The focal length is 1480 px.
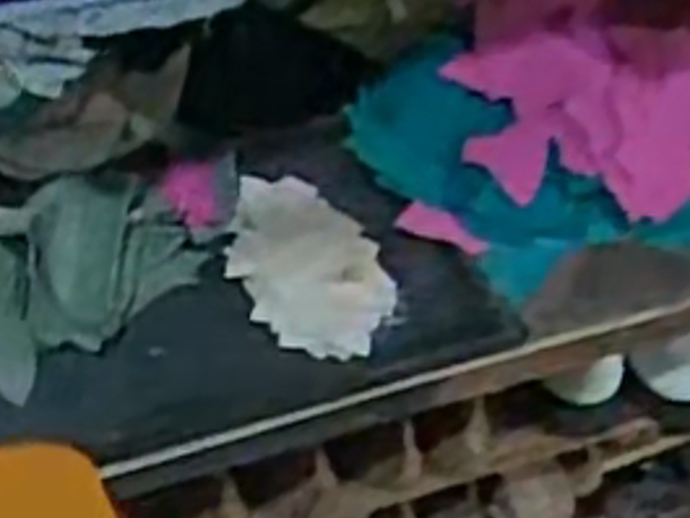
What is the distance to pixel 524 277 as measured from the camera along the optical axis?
1.004 meters

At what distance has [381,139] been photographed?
1.087m

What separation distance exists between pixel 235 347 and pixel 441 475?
30.3 centimetres

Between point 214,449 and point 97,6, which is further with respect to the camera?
point 214,449

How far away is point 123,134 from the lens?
1.089 m

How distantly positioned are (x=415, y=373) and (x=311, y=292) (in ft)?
0.278

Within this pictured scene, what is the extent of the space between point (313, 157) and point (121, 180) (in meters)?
0.141

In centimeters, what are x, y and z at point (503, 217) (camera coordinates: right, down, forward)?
(11.2, -2.9, 105.0)

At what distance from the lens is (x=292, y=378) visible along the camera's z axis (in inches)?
36.10

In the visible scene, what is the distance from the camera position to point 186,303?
934 mm

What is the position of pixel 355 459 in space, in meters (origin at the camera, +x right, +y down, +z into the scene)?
(0.008, 0.152, 1.122)

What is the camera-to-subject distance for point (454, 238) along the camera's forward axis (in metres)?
1.027

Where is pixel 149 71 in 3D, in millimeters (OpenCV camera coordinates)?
(-145, -139, 1095)

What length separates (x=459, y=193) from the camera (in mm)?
1061

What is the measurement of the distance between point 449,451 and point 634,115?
0.294 metres

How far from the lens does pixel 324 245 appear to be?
0.989 metres

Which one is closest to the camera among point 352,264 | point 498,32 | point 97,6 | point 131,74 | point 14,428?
point 97,6

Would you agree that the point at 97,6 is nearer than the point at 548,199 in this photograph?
Yes

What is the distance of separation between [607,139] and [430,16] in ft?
0.613

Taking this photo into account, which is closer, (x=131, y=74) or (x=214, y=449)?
(x=214, y=449)

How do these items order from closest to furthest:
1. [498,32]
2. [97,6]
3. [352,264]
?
[97,6] < [352,264] < [498,32]

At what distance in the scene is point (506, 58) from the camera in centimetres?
109.9

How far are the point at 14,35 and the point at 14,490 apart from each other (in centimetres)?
22.5
